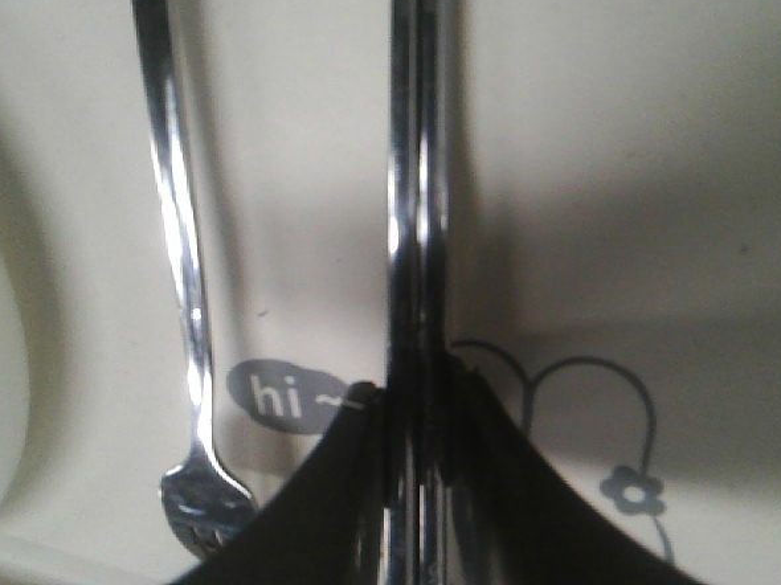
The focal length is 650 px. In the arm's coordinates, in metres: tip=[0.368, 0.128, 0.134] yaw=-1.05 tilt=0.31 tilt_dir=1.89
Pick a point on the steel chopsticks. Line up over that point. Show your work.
Steel chopsticks: pixel (416, 148)
Where the gripper would land: (437, 408)
Gap right in the image: about -0.004 m
Gap up in the image: about 0.049 m
Image right, in the arm's axes = (cos(yaw), sin(yaw)) = (cos(-1.05), sin(-1.05)) = (0.498, -0.867)
Image up, in the arm's axes = (-sin(yaw), cos(yaw)) = (0.867, 0.498)
Move = gap right * image right + gap up * image up = -0.004 * (0.498, -0.867) + 0.049 * (0.867, 0.498) = (0.040, 0.028) m
Target = tip + move = (0.368, 0.128) + (0.040, 0.028) = (0.408, 0.156) m
Distance to move = sqrt(0.040^2 + 0.028^2) = 0.049 m
Lined up already (within 0.02 m)? 0.049 >= 0.02, so no
